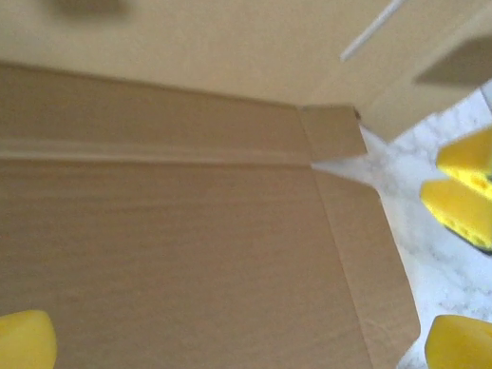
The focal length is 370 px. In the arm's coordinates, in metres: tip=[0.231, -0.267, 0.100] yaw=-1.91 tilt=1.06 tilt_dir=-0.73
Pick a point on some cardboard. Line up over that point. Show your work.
Cardboard: pixel (271, 45)
Spot straight below the gripper: (128, 353)
Gap right in the image ≈ 0.045 m
Gap up in the image ≈ 0.170 m
Image right, in the arm's axes = (cos(yaw), sin(yaw)) = (cos(-1.91), sin(-1.91)) = (-0.333, -0.943)
Image up, in the arm's axes = (-sin(yaw), cos(yaw)) = (0.943, -0.333)
Move = gap right · image right + gap up · image up = 0.045 · (-0.333, -0.943) + 0.170 · (0.943, -0.333) = (0.145, -0.099) m
Target = tip + move = (0.231, -0.267) + (0.145, -0.099) = (0.376, -0.366) m
Distance to move = √(0.145² + (-0.099)²) = 0.176 m
Lined up already (within 0.02 m)? 0.176 ≥ 0.02, so no
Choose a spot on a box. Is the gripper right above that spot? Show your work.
Box: pixel (220, 284)
Spot straight below the gripper: (128, 353)
Gap right in the image ≈ 0.045 m
Gap up in the image ≈ 0.037 m
Image right, in the arm's axes = (cos(yaw), sin(yaw)) = (cos(-1.91), sin(-1.91)) = (-0.333, -0.943)
Image up, in the arm's axes = (-sin(yaw), cos(yaw)) = (0.943, -0.333)
Move = gap right · image right + gap up · image up = 0.045 · (-0.333, -0.943) + 0.037 · (0.943, -0.333) = (0.020, -0.055) m
Target = tip + move = (0.231, -0.267) + (0.020, -0.055) = (0.251, -0.322) m
Distance to move = √(0.020² + (-0.055)²) = 0.059 m
Lined up (within 0.02 m)? 0.059 ≥ 0.02, so no
